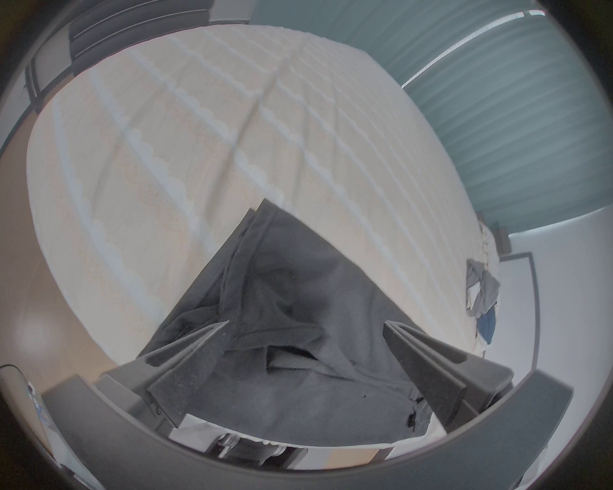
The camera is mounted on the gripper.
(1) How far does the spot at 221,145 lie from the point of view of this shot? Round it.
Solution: ~14 centimeters
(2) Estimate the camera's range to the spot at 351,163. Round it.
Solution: ~23 centimeters
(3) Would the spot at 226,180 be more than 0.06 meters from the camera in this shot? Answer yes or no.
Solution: yes
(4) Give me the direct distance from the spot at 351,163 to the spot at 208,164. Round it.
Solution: ~19 centimeters
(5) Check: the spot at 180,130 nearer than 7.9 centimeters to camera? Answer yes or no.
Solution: no
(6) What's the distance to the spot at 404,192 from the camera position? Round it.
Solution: ~30 centimeters
